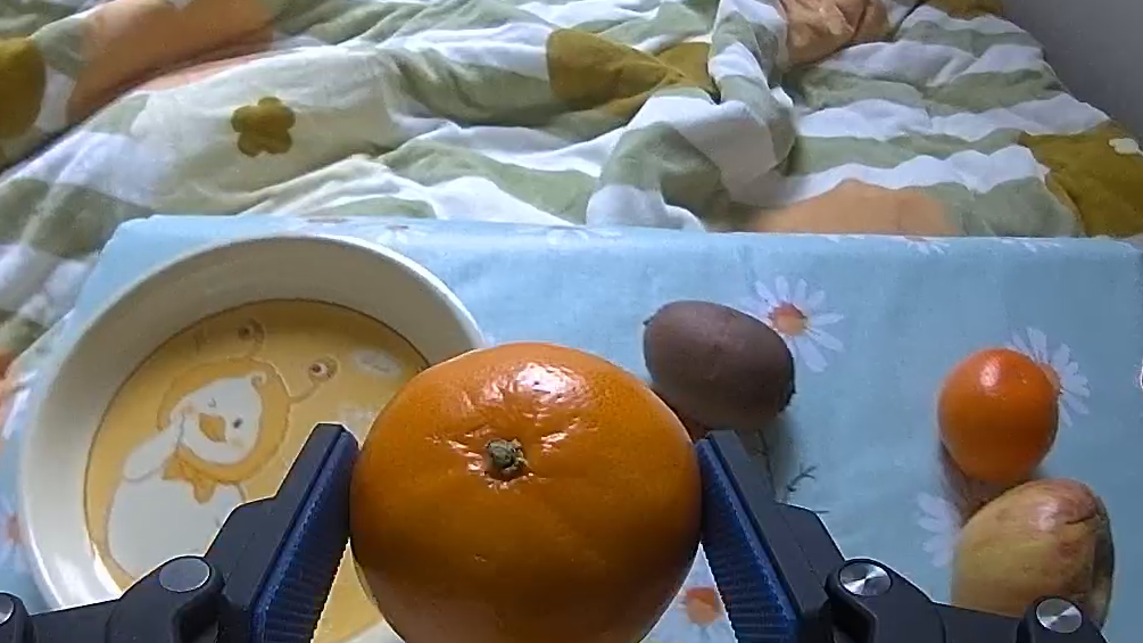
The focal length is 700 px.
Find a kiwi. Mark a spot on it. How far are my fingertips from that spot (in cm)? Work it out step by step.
Where the fingertips would meet: at (527, 444), depth ≈ 13.1 cm
Kiwi: at (718, 363), depth ≈ 25.6 cm
Forward = object depth - fingertip depth = 25.6 - 13.1 = 12.5 cm
Right of the fingertips ≈ 7.2 cm
Down from the fingertips ≈ 0.4 cm
Straight-line distance = √(forward² + right² + down²) = √(12.5² + 7.2² + 0.4²) = 14.4 cm
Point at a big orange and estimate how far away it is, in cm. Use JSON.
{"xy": [522, 497], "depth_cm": 9.0}
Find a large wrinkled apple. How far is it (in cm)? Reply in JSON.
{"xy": [1041, 538], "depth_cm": 16.6}
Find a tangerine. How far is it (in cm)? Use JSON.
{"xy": [996, 405], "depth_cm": 22.8}
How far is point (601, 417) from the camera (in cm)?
10.0
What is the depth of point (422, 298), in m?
0.278
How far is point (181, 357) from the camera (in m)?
0.284
